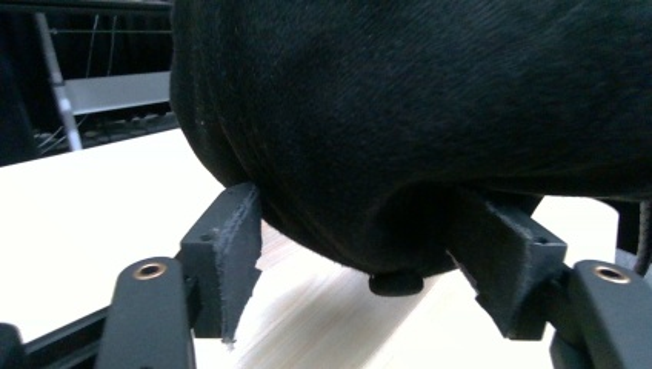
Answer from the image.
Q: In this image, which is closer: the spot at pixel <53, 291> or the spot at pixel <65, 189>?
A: Pretty sure it's the spot at pixel <53, 291>.
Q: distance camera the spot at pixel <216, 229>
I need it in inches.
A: I'd estimate 2.8 inches.
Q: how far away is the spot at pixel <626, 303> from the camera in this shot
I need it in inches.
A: Somewhere near 2.2 inches.
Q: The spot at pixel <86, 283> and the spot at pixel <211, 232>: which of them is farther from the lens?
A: The spot at pixel <86, 283>.
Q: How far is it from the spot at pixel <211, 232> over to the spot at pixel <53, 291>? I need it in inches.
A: Looks like 11.7 inches.
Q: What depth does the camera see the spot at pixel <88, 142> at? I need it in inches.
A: Somewhere near 71.0 inches.
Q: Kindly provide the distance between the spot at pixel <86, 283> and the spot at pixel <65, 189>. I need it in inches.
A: It comes to 6.3 inches.
